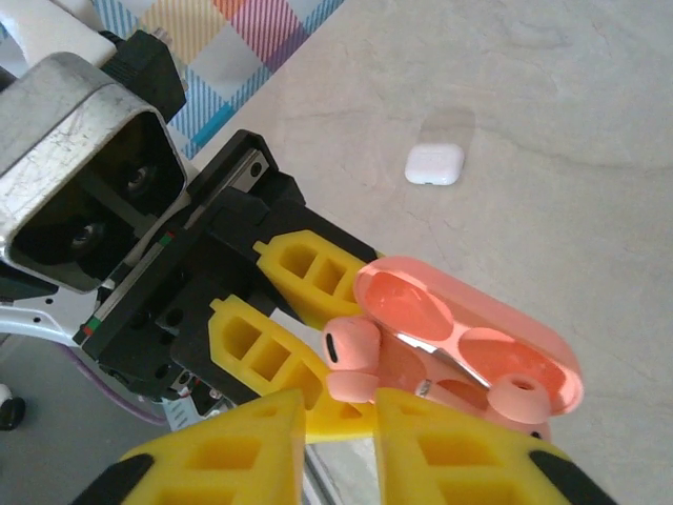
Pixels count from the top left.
In this image, the depth of the white case seen at (435, 164) is roughly 16.8 inches.
Of the two, point (395, 482) and point (125, 164), the farther is point (125, 164).
The range from the camera to point (109, 92) is 3.6 inches.
Point (56, 277) sits 4.1 inches from the camera.
The front-to-back separation from point (534, 172) back to point (292, 20) is 9.9 inches.
The scene depth at point (187, 97) is 25.0 inches.
Measured in 3D, the distance from point (534, 172) to point (187, 97) is 20.0 inches.
